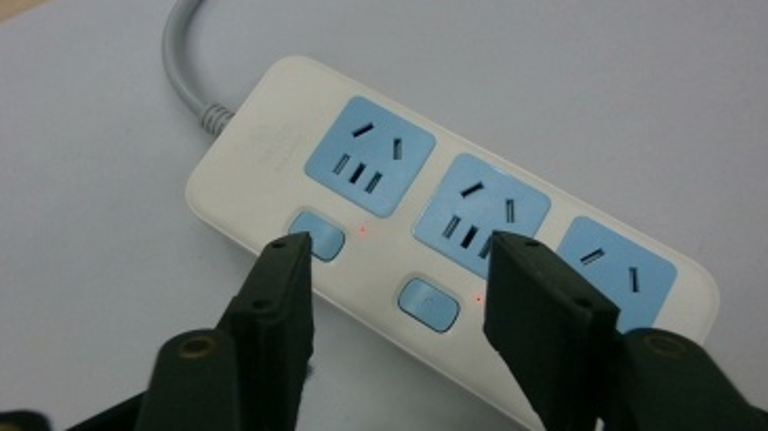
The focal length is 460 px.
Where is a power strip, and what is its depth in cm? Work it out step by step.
Position in the image: (329, 162)
Edges: (396, 343), (504, 163)
Span in the image = √((504 − 396)² + (343 − 163)²) = 210 px
Physical span ≈ 6.8 cm
Distance from the camera = focal length × physical span ÷ span in the image = 460 × 6.8 ÷ 210 = 14.9 cm
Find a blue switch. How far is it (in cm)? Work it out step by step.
Position in the image: (423, 301)
Edges: (405, 290), (453, 320)
Span in the image = √((453 − 405)² + (320 − 290)²) = 57 px
Physical span ≈ 1.7 cm
Distance from the camera = focal length × physical span ÷ span in the image = 460 × 1.7 ÷ 57 = 13.7 cm
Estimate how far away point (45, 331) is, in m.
0.175
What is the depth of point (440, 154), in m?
0.151
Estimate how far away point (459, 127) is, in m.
0.186
